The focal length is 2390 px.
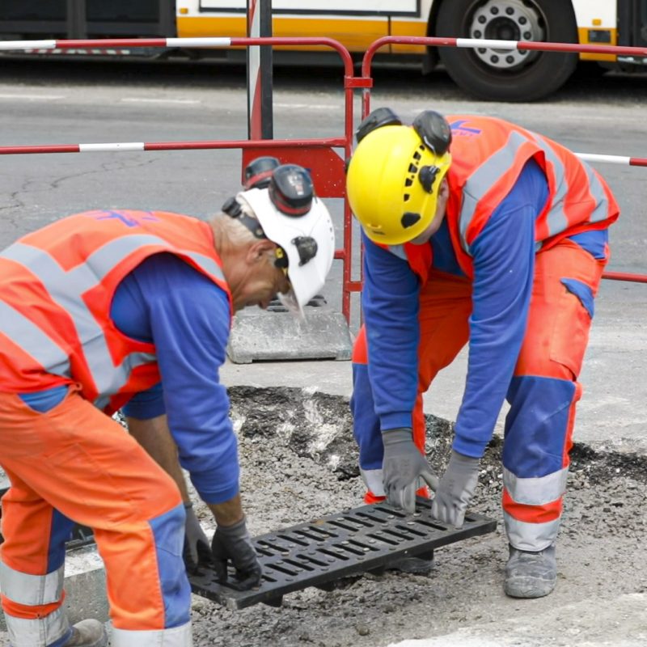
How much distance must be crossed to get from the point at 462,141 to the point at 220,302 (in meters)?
1.79

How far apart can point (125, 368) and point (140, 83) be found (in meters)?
19.9

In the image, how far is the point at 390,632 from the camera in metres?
7.51

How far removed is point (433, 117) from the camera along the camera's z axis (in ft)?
22.5

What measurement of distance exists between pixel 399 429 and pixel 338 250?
3811 millimetres

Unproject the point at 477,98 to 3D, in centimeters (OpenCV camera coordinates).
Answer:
(148, -216, 2295)

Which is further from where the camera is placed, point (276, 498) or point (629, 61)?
point (629, 61)

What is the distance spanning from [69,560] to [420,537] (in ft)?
3.97

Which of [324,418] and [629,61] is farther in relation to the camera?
[629,61]

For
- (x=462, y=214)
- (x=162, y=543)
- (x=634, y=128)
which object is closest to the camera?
(x=162, y=543)

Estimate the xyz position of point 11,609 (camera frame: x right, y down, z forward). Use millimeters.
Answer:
(-868, 796, 6656)

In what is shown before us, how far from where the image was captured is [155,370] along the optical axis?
6.10m

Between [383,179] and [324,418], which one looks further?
[324,418]

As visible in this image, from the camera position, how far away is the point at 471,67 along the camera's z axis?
74.0ft

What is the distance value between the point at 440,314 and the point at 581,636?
1747 mm

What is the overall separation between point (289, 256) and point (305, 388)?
4.37 metres

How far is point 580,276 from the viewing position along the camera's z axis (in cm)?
755

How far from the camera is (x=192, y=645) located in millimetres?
6879

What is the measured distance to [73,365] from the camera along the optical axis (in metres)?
5.75

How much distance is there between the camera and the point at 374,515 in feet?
26.0

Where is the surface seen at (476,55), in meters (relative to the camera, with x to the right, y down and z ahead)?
(1.44, -2.52, 22.44)

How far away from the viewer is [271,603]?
6.84m

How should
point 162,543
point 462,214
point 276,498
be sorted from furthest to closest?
point 276,498
point 462,214
point 162,543
